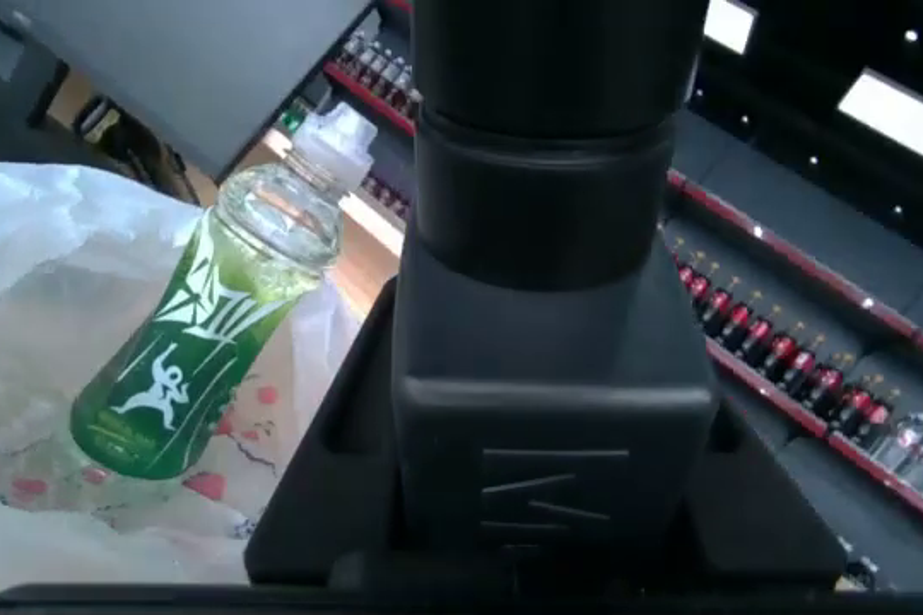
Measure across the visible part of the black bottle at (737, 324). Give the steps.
True size ~ 14.3 cm
Edge pixels: (725, 345), (748, 307)
Size in the image = sqrt((748 - 725)**2 + (345 - 307)**2) = 44 px
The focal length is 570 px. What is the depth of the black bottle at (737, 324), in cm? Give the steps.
Depth = focal length * true size / size in the image = 570 * 14.3 / 44 = 185.2 cm
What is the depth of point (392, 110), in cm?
196.9
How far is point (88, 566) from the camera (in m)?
0.229
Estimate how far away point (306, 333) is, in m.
0.405
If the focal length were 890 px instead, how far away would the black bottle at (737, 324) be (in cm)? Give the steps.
Depth = focal length * true size / size in the image = 890 * 14.3 / 44 = 289.2 cm
